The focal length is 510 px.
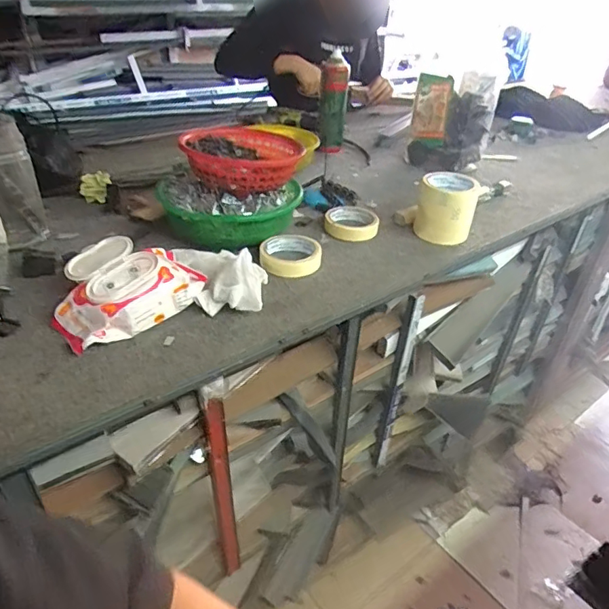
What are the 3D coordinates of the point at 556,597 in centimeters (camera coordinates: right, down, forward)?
(69.0, 80.2, 138.9)

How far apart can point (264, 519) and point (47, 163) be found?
73.8 cm

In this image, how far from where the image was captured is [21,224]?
750 mm

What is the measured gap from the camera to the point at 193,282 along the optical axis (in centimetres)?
64.2

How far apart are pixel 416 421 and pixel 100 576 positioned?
3.341 ft

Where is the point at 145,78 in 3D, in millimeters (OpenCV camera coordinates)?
(-642, -913, 2047)

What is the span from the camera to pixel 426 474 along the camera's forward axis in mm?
1521

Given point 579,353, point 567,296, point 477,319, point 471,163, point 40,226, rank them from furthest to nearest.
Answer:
point 579,353, point 567,296, point 471,163, point 477,319, point 40,226

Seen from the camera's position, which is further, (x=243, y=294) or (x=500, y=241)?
(x=500, y=241)

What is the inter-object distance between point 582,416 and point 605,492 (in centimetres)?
33.2

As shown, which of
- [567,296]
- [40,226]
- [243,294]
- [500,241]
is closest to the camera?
[243,294]

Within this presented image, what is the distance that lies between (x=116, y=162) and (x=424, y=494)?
1164 millimetres

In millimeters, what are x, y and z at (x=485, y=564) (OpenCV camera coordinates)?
(521, 750, 1462)

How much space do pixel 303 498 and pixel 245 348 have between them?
0.550 m

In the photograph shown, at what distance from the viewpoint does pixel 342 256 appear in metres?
0.815

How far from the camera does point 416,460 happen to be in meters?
1.530

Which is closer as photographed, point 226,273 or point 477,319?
point 226,273

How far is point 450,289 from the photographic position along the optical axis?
100.1 cm

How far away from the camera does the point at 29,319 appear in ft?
2.002

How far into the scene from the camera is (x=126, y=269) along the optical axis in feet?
2.033

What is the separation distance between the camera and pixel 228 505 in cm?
80.3

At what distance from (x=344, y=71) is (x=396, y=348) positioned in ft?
2.022

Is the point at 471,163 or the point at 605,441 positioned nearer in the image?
the point at 471,163
